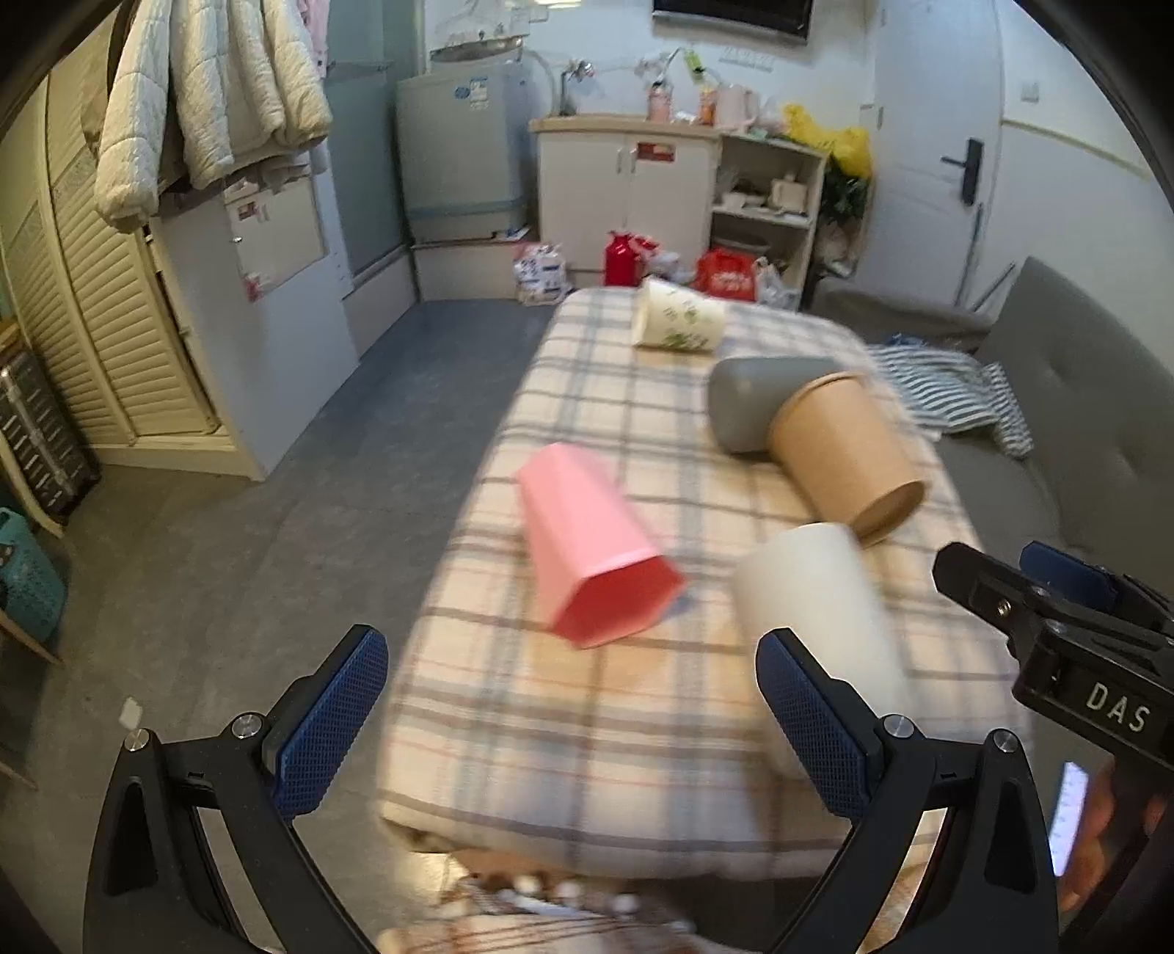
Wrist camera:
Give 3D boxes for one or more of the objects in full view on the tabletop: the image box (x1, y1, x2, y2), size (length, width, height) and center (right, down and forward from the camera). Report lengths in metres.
pink hexagonal cup: [516, 443, 685, 648], [0.094, 0.064, 0.061], [0.001, 0.032, 0.227] m

